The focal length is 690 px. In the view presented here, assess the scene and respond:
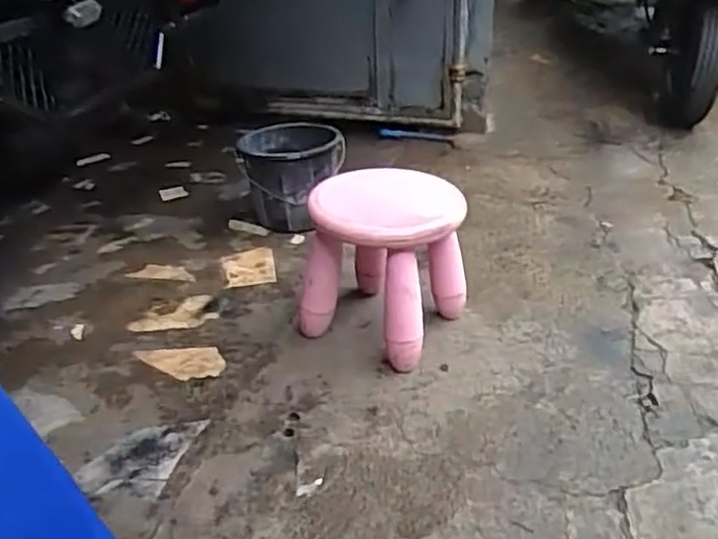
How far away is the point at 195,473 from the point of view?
1.07m

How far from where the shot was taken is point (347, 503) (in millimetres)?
1015

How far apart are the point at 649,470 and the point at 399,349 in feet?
1.50

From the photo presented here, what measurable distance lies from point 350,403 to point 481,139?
141.7 cm

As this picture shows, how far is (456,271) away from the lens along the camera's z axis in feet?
4.37

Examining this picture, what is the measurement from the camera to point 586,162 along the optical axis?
7.192 ft

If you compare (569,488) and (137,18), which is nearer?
(569,488)

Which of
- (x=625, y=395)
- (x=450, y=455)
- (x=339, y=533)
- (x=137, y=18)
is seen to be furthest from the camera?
(x=137, y=18)

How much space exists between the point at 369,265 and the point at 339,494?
1.795 ft

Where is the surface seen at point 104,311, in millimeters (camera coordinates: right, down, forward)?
(-546, 90, 1495)

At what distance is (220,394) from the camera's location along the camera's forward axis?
122.4 cm

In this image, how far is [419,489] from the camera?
3.395 ft

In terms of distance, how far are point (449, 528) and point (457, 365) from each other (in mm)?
371

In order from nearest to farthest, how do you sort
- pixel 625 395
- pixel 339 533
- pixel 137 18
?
1. pixel 339 533
2. pixel 625 395
3. pixel 137 18

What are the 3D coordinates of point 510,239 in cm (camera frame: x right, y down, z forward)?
(38.4, -7.5, 173.1)

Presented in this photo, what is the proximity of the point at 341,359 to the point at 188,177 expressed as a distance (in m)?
1.11

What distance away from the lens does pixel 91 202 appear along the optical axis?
6.746 feet

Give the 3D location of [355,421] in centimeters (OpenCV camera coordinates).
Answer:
(-0.5, 25.7, 116.5)

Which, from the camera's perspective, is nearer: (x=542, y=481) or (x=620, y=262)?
(x=542, y=481)

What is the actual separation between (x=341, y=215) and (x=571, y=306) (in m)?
0.59

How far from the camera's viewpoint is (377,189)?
1.28 meters

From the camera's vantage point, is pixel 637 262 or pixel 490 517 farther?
pixel 637 262

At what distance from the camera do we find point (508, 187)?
6.639 ft
